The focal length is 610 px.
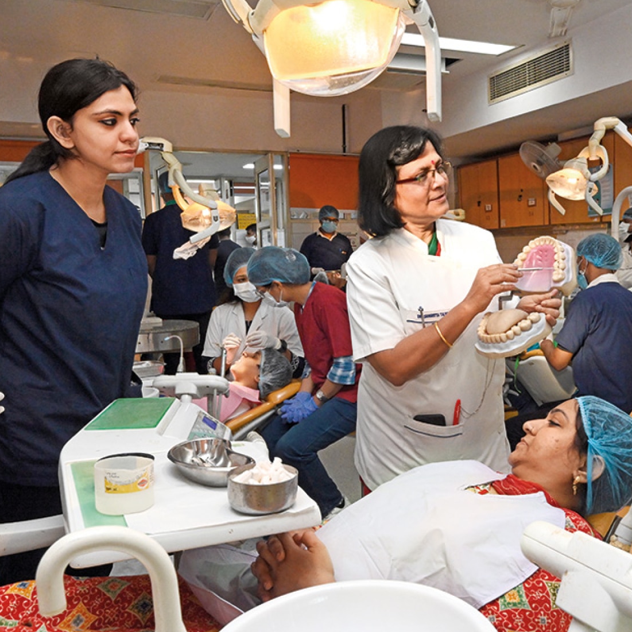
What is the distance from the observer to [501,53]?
18.3 feet

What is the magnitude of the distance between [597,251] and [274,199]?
484 cm

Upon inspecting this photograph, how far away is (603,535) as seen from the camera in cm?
156

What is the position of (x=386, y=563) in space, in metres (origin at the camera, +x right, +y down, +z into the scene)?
(0.14, 0.48, 1.17)

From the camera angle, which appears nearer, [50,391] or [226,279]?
[50,391]

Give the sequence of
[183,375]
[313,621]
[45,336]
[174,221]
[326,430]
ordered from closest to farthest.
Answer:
[313,621], [45,336], [183,375], [326,430], [174,221]

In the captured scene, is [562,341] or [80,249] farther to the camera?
[562,341]

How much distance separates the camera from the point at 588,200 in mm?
3890

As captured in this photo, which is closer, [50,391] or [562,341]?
[50,391]

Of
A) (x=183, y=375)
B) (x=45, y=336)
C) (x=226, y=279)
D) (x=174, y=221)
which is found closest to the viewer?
(x=45, y=336)

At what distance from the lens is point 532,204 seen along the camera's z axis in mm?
6820

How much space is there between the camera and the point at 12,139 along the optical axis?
21.0 ft

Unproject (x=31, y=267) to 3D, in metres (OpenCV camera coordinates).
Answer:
(-0.60, -0.10, 1.27)

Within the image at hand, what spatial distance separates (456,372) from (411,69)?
4332 millimetres

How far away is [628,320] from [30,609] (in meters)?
2.59

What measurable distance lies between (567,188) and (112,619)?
3.36m

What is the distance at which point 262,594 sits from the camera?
117 cm

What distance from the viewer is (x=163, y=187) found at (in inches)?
181

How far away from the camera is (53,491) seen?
1.34 meters

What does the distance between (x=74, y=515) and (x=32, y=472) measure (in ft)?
1.76

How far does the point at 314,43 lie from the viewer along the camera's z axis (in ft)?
3.42

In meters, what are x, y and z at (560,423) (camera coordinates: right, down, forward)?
(0.62, 0.27, 1.54)

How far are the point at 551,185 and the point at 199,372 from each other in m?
2.82
